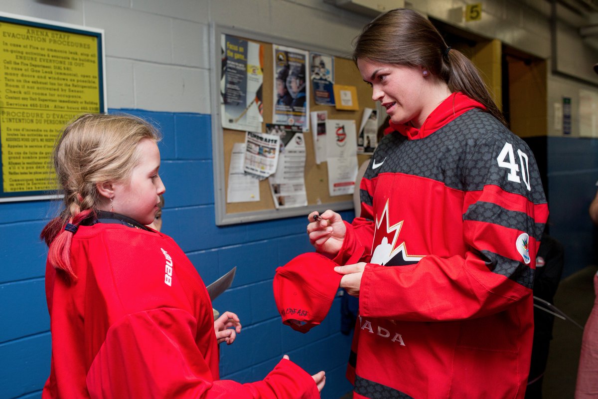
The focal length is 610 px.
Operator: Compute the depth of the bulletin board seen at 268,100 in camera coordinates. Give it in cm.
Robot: Around 257.7 centimetres.
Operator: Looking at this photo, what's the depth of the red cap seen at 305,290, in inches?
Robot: Around 62.8 inches.
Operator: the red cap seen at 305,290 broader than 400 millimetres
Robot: No.
